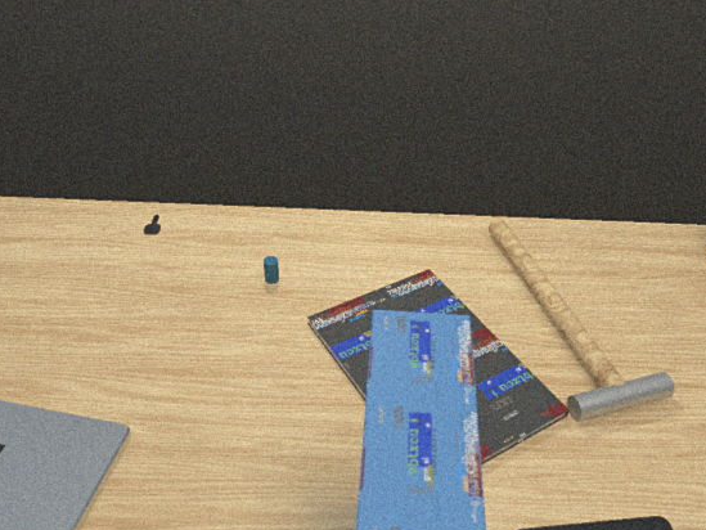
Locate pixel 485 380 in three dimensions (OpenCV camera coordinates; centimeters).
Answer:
(13.8, 12.0, 70.8)

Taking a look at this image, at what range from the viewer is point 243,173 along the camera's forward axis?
129.1cm

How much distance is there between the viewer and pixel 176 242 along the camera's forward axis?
0.886m

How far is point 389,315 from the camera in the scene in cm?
39.6

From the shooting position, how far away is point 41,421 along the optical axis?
2.177 ft

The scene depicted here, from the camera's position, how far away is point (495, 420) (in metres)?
0.670

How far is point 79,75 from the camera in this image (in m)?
1.176

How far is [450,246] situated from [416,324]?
20.11 inches

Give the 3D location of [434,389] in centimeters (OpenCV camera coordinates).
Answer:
(4.2, 6.5, 35.6)

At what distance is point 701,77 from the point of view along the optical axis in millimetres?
1125

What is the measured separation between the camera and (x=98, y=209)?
937 millimetres

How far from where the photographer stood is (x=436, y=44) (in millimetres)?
1110

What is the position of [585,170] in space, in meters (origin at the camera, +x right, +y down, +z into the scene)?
(0.432, -0.175, 1.254)

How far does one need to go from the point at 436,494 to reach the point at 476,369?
41.8cm
